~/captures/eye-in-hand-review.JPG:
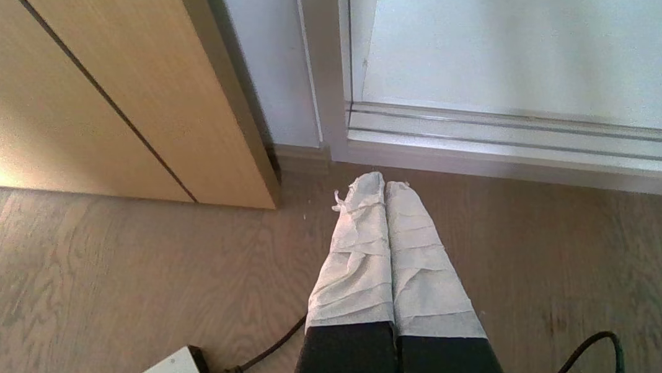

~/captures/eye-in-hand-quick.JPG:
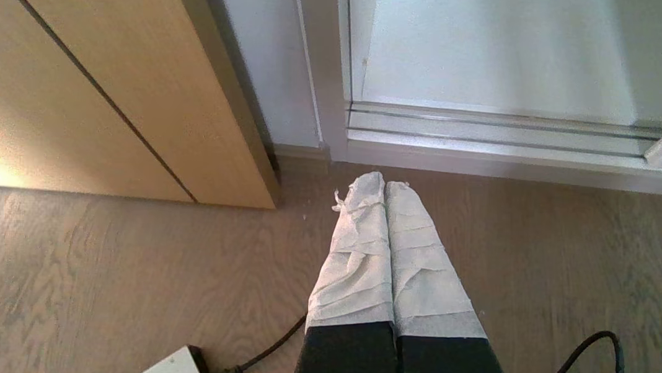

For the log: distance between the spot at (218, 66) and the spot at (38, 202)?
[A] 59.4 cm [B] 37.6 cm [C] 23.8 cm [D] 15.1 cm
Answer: A
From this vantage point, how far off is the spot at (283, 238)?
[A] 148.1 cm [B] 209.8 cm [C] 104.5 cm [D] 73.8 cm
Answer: D
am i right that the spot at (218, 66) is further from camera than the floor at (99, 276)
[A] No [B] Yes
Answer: A
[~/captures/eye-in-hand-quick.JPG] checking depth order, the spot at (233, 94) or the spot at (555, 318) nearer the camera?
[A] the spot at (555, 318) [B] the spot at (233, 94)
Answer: B
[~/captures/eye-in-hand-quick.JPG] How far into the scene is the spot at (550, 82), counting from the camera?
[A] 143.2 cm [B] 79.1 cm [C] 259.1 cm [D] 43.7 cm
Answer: B
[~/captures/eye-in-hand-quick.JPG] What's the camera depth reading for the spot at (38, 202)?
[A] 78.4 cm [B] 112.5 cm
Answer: A
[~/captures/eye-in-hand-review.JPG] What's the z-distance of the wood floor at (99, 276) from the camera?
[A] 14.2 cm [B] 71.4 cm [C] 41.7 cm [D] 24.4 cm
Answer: B
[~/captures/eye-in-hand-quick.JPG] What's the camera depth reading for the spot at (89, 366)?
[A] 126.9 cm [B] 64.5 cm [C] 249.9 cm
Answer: B
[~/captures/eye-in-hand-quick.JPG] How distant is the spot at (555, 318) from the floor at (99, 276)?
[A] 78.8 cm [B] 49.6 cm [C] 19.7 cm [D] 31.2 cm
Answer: A
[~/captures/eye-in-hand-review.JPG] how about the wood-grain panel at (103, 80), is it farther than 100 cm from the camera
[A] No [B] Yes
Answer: A
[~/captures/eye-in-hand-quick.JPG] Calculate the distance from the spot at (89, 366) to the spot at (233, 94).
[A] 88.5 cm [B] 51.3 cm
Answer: B
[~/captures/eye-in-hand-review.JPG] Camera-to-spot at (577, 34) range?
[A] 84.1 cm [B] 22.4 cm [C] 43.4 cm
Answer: A
